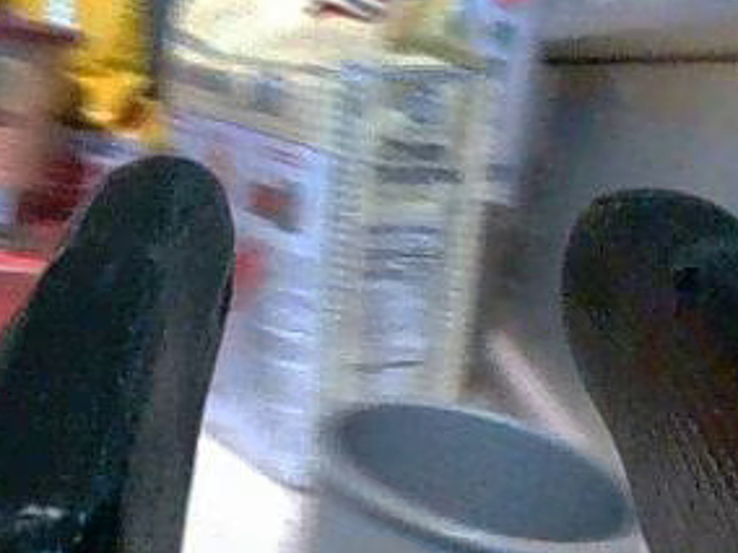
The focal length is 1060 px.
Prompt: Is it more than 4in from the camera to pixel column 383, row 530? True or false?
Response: True.

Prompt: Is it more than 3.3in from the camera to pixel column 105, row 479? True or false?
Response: False.

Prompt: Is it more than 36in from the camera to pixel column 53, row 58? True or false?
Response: False.

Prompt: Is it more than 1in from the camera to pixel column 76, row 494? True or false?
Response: True.

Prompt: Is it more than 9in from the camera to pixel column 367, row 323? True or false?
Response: True.

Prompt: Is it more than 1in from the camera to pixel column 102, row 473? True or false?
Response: True.

